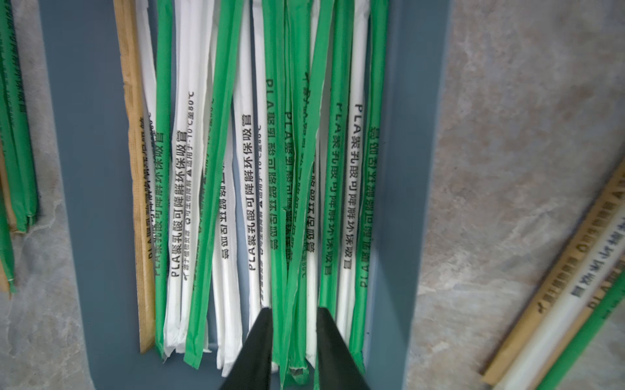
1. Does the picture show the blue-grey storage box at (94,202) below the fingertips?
No.
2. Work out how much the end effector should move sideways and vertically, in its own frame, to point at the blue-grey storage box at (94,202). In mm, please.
Shift 129 mm left and 25 mm up.
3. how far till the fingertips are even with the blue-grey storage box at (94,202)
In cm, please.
Looks like 5.4 cm.
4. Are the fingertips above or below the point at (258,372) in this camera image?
In the camera image, the fingertips are above the point at (258,372).
